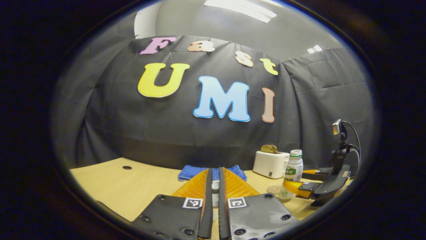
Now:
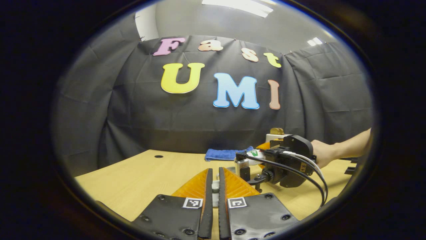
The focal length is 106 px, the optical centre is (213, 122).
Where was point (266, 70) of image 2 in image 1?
[261, 77]
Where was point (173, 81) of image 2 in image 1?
[151, 83]
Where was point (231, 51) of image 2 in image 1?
[223, 54]
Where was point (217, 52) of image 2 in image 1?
[207, 53]
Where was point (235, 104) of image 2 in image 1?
[221, 115]
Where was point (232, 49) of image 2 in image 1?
[225, 51]
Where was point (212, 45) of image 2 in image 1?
[204, 45]
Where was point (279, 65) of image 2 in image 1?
[276, 72]
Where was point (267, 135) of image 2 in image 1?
[257, 153]
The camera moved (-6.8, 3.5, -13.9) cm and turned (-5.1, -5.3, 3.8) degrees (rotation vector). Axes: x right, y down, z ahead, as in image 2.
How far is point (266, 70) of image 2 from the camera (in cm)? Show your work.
Same point in image 1: (261, 77)
Lens distortion: too large to triangulate
Estimated depth ≈ 88.4 cm
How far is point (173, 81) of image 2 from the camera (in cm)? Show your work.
Same point in image 1: (151, 83)
Lens distortion: too large to triangulate
Estimated depth ≈ 74.2 cm
